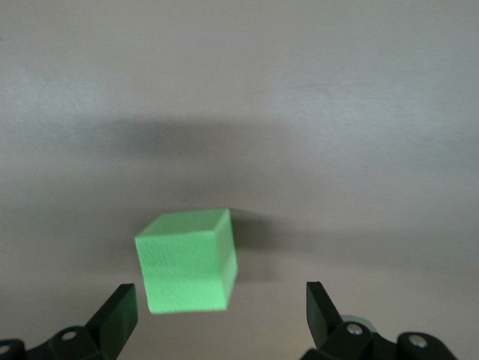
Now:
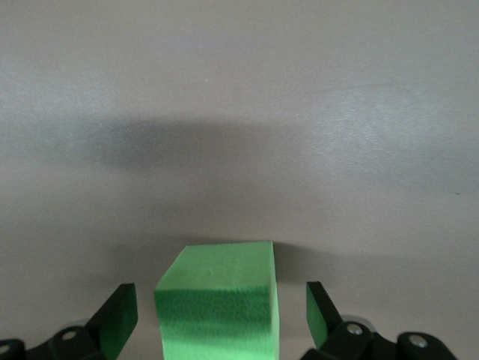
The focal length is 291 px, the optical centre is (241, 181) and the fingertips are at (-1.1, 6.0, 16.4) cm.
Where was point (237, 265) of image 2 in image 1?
[197, 221]
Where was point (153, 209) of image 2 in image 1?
[142, 189]
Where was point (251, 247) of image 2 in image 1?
[212, 212]
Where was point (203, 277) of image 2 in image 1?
[171, 230]
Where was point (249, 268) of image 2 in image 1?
[204, 223]
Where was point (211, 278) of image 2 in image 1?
[176, 230]
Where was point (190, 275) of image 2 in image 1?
[162, 229]
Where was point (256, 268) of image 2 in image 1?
[209, 222]
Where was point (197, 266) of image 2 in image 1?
[170, 224]
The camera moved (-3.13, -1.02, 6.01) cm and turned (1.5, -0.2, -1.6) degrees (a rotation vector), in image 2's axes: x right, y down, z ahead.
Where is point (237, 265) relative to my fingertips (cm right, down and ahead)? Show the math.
Same point in image 1: (197, 221)
Lens distortion: small
Corrected for the turn = (197, 221) rotated by (-1.5, 0.2, 1.6) degrees = (197, 228)
Shift in x = 197 - 237 = -40 px
Pixels from centre = 197 - 241 = -44 px
Depth = (focal length * move right - pixels from centre * move ahead) / shift = (291 * (-3.13) - (-44) * 6.01) / (-40) = (-910.83 - (-264.44)) / (-40) = -646.39 / (-40) = 16.2 cm
Right of the camera = (x - centre x) * depth / focal length = (237 - 241) * 16.2 / 291 = -0.2 cm
Down from the camera = (y - centre y) * depth / focal length = (265 - 181) * 16.2 / 291 = 4.7 cm
Offset = (right, down, depth) - fingertips = (-0.2, 4.7, 16.2) - (-1.1, 6.0, 16.4) = (0.9, -1.3, -0.2) cm
Would the fingertips close on that exact spot? maybe
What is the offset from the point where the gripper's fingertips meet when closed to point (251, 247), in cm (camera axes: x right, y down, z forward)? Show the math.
Same point in image 1: (212, 212)
Lens distortion: small
Corrected for the turn = (212, 212) rotated by (-1.5, 0.2, 1.6) degrees = (212, 219)
Shift in x = 212 - 251 = -39 px
Pixels from centre = 212 - 241 = -29 px
Depth = (focal length * move right - pixels from centre * move ahead) / shift = (291 * (-3.13) - (-29) * 6.01) / (-39) = (-910.83 - (-174.29)) / (-39) = -736.54 / (-39) = 18.9 cm
Right of the camera = (x - centre x) * depth / focal length = (251 - 241) * 18.9 / 291 = 0.6 cm
Down from the camera = (y - centre y) * depth / focal length = (247 - 181) * 18.9 / 291 = 4.3 cm
Offset = (right, down, depth) - fingertips = (0.6, 4.3, 18.9) - (-1.1, 6.0, 16.4) = (1.7, -1.7, 2.5) cm
Would the fingertips close on that exact spot? no
